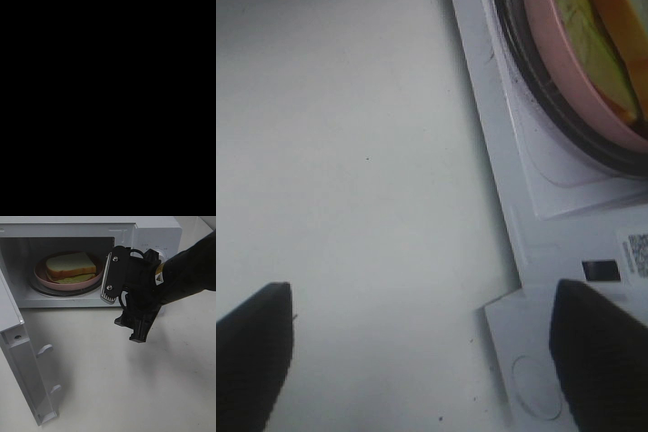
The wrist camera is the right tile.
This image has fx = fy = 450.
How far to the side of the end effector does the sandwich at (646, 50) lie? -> I'd say 13.8 centimeters right.
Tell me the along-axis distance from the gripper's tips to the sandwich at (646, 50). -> Roughly 18.5 centimeters.
